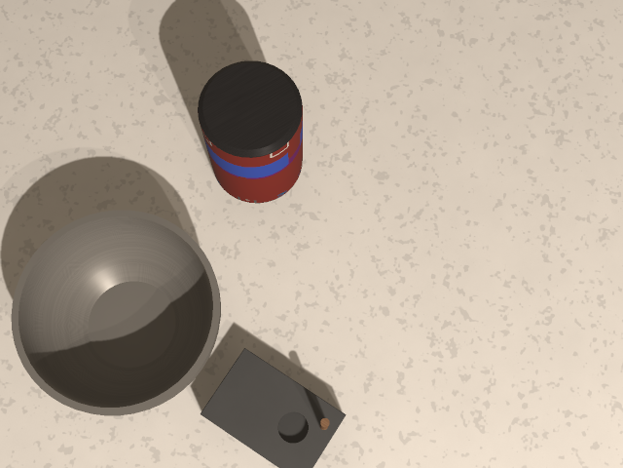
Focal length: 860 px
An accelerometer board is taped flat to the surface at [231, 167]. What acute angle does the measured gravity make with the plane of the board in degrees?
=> 0
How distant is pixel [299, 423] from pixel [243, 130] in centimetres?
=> 21.7
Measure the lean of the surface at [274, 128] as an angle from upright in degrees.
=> 90
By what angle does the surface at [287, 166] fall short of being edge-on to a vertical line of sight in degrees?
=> 0
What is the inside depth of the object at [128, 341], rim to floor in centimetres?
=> 5.8
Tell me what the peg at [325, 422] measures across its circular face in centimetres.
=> 0.6
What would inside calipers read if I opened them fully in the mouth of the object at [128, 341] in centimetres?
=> 13.7
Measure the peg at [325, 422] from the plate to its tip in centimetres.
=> 3.4
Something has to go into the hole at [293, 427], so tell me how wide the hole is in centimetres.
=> 2.2
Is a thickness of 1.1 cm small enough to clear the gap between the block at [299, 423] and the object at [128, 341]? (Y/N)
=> Y.
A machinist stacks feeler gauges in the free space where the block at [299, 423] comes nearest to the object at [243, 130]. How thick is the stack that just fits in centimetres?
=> 12.0
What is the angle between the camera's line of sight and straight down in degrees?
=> 16
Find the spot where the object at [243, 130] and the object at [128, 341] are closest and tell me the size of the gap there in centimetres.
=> 5.5
